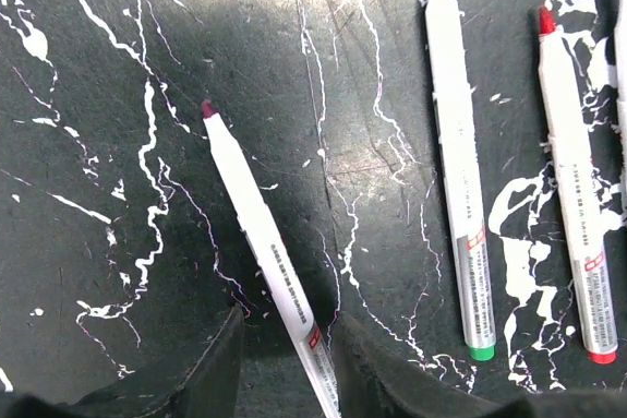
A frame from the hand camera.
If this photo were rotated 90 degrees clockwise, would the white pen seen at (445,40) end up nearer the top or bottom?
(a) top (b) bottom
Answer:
(b)
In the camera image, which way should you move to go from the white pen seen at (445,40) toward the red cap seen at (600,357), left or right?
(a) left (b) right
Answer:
(b)
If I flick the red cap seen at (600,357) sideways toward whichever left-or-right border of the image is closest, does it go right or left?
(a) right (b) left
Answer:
(a)
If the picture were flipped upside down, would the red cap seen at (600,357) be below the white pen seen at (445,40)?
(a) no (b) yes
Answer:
(a)
